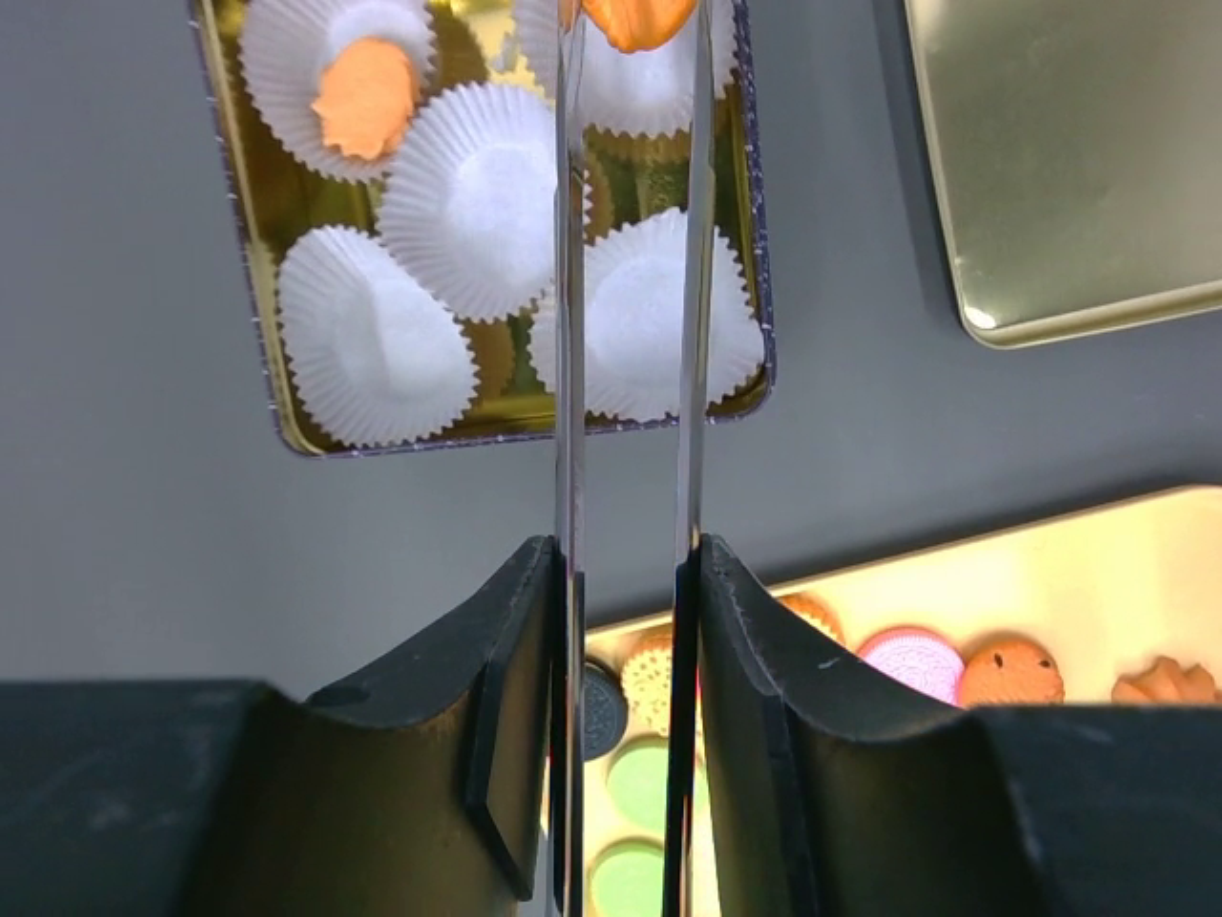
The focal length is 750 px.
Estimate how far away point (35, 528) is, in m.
0.343
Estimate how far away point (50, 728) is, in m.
0.032
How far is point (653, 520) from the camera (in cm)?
30.1
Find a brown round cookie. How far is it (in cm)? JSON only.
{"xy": [1012, 669], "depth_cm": 28.6}
